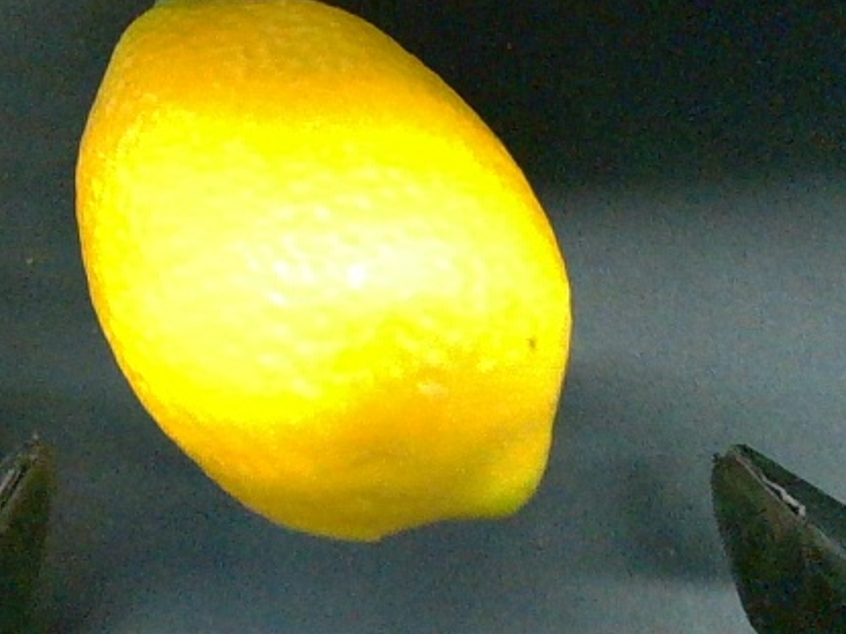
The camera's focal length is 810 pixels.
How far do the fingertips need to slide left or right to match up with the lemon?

It comes to 7 mm to the left.

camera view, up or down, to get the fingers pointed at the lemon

Head up to aim at the lemon.

